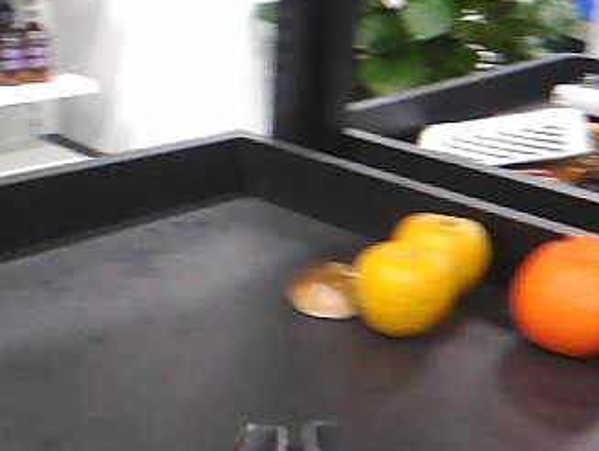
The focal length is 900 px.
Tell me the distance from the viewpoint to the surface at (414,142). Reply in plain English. The surface at (414,142) sits about 1321 millimetres away.
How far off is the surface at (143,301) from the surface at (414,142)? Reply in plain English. Close to 639 millimetres.
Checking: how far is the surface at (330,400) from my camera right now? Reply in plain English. Estimated at 655 millimetres.
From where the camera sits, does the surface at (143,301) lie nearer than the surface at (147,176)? yes
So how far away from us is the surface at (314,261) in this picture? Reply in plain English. 898 millimetres or so.
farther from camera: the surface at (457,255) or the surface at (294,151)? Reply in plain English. I think the surface at (294,151).
